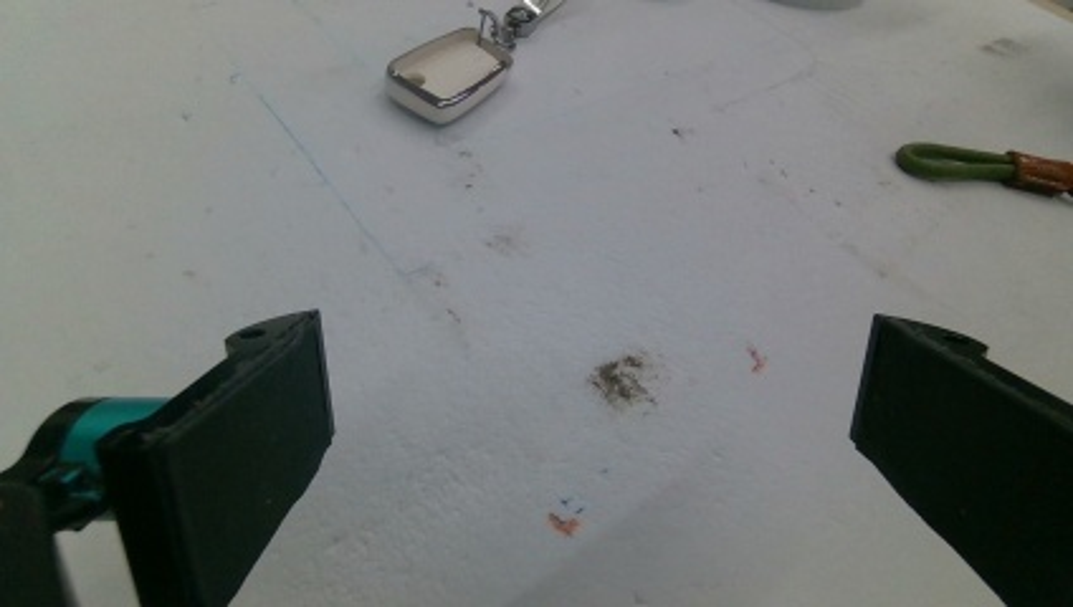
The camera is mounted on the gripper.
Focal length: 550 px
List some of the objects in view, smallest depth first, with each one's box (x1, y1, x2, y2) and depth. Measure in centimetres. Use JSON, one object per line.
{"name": "silver metal keychain", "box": [387, 0, 564, 124], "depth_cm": 27.1}
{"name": "green cord loop", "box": [896, 144, 1015, 182], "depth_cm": 30.1}

